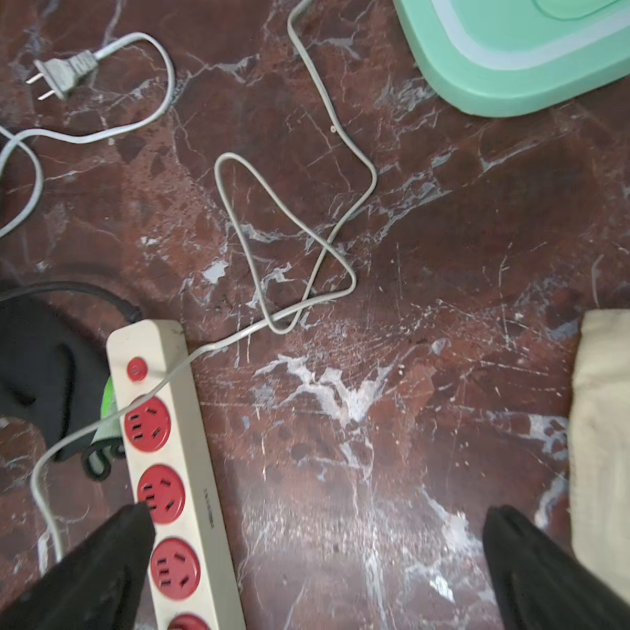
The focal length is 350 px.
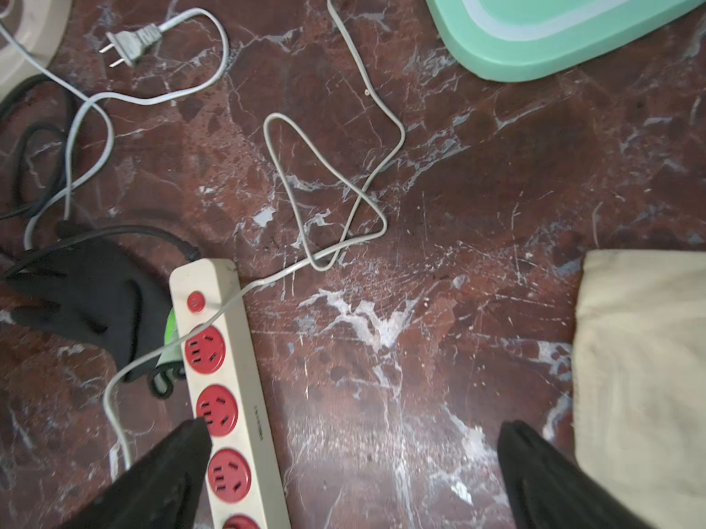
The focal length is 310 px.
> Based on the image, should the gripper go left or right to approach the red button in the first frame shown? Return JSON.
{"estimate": "left"}
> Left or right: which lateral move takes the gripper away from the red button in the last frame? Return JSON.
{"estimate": "right"}
